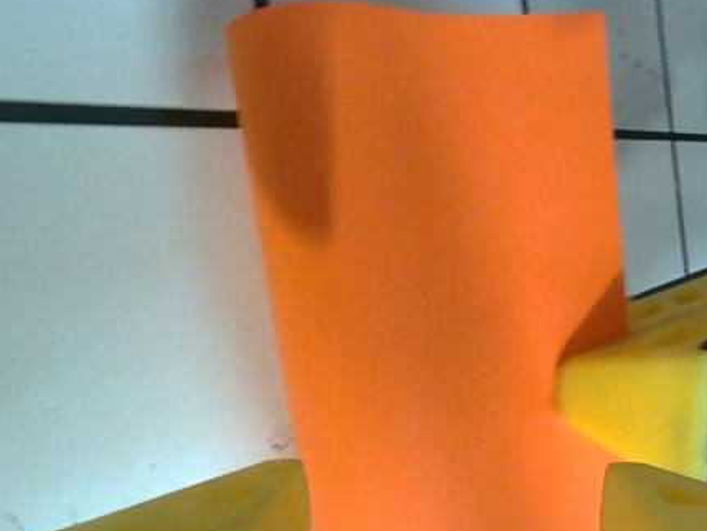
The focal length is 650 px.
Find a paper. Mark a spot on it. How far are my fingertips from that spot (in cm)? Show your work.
Where the fingertips would meet: pixel (453, 493), depth ≈ 9.4 cm
Paper: pixel (430, 269), depth ≈ 13.9 cm
Forward = object depth - fingertip depth = 13.9 - 9.4 = 4.5 cm
Right of the fingertips ≈ -0.4 cm
Down from the fingertips ≈ -3.1 cm
Straight-line distance = √(forward² + right² + down²) = √(4.5² + (-0.4)² + (-3.1)²) = 5.5 cm
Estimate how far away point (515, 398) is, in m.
0.151
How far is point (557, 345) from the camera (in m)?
0.154
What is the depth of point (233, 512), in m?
0.074
